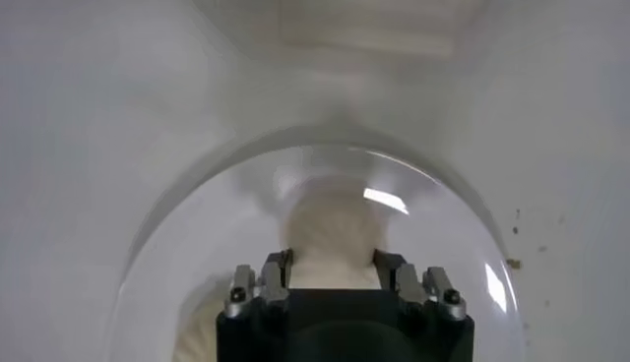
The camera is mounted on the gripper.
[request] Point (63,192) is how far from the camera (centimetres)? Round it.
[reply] 24 centimetres from the camera.
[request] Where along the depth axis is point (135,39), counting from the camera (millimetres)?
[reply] It's roughly 254 millimetres from the lens.
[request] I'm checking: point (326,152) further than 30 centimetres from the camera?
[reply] No
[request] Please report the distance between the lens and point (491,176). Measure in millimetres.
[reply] It's roughly 286 millimetres from the lens.
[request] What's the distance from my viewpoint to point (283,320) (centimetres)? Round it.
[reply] Around 14 centimetres.
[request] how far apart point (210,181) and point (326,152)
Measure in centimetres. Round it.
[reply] Straight line: 9 centimetres.
